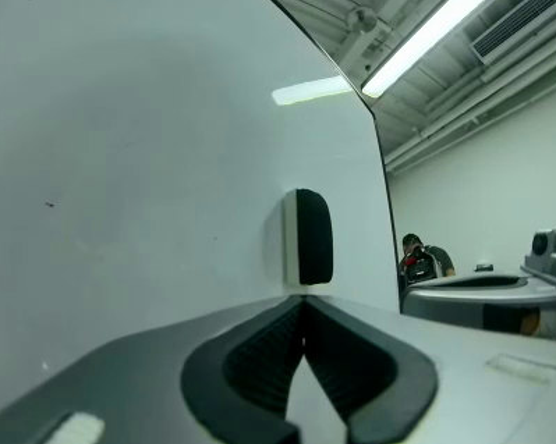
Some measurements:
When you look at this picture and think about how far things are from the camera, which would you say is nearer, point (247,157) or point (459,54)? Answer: point (247,157)
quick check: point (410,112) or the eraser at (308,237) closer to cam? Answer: eraser at (308,237)
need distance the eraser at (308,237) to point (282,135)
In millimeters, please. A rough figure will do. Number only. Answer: 140
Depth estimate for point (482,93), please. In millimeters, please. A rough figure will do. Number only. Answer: 1052
